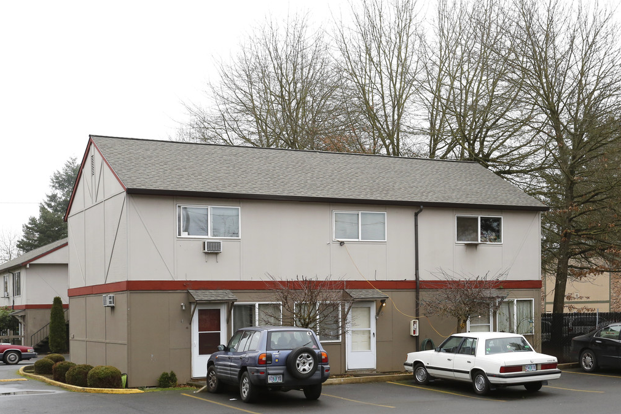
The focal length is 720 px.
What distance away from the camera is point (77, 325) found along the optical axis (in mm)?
24338

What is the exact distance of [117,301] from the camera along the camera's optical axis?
797 inches

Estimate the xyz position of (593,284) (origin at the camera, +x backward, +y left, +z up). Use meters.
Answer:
(-49.79, -19.62, -5.38)

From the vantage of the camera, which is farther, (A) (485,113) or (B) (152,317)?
(A) (485,113)

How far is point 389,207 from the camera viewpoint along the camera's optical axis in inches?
905

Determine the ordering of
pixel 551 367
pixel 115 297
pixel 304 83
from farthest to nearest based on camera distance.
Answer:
pixel 304 83 > pixel 115 297 > pixel 551 367

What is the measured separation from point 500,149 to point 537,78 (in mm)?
3918

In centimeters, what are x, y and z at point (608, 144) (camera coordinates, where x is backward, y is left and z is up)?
(-2863, -1186, 248)

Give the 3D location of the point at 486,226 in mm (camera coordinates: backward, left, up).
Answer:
(-24334, -5955, -677)

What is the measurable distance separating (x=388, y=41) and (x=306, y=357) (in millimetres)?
24002

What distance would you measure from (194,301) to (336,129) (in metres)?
19.7

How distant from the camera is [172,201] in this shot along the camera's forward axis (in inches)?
797

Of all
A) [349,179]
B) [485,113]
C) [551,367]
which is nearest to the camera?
[551,367]

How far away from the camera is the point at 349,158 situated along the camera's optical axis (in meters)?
26.8

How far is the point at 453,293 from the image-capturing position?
22.0 m

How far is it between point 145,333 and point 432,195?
1044 centimetres

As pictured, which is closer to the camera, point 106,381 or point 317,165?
point 106,381

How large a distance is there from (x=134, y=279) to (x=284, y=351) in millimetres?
5851

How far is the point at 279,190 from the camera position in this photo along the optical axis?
21791mm

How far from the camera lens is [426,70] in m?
35.0

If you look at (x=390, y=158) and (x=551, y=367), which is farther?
(x=390, y=158)

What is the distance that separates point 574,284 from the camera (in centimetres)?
5796

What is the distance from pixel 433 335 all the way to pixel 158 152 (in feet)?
35.0
